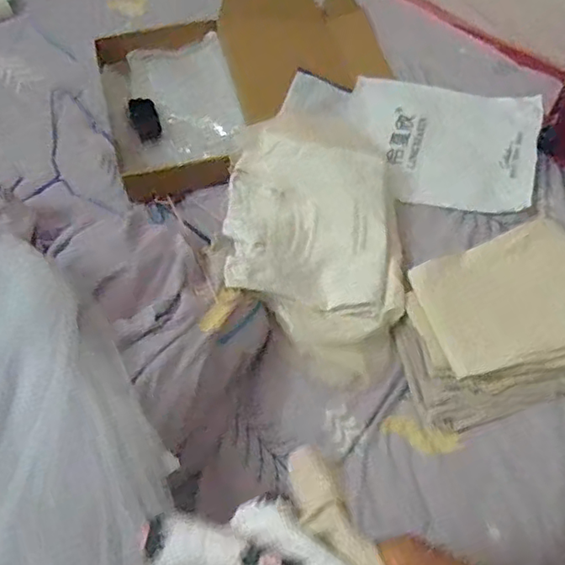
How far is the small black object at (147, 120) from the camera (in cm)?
112.7
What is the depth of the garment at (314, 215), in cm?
95.8
